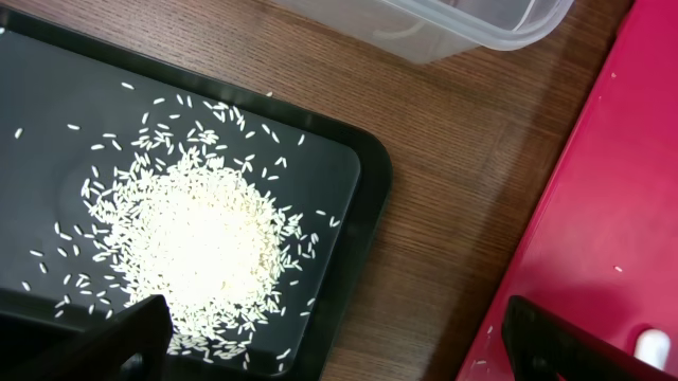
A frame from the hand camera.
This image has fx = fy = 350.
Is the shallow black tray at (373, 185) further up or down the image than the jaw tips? up
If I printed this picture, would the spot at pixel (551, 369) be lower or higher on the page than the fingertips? lower
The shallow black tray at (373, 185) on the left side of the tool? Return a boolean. false
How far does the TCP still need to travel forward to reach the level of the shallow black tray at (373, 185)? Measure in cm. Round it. 12 centimetres
